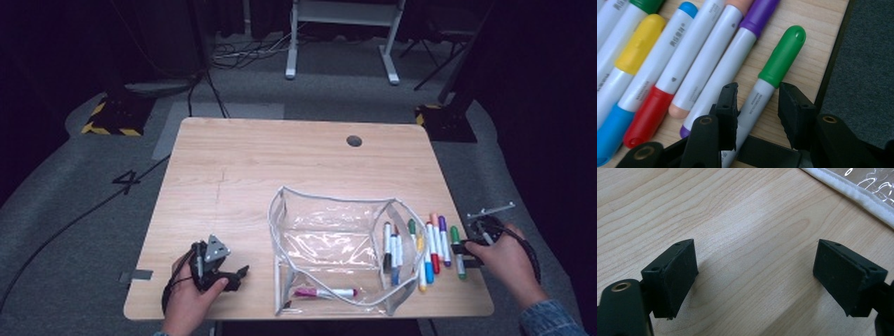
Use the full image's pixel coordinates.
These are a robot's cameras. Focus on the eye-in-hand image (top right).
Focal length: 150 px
Which has the larger distance to the camera, the spot at (848, 68) or the spot at (769, 98)?
Answer: spot at (848, 68)
How far away does the purple pen @ (735, 66) sit from the point where this was shot (centimetres)? Number only.
Answer: 10.9
At what distance from the camera does the green cap @ (783, 55) appear (centimetres)? Number only.
Answer: 10.4
What's the spatial distance between the green cap @ (783, 55) and the purple pen @ (735, 66) (centimetres)? Number only.
Answer: 3.4
Taking depth into account, what's the distance between the spot at (887, 94) and the spot at (695, 29) (centimetres)? Number only.
Answer: 97.8
Out of the spot at (887, 94) and the spot at (675, 33), which one is the farther away?
Answer: spot at (887, 94)
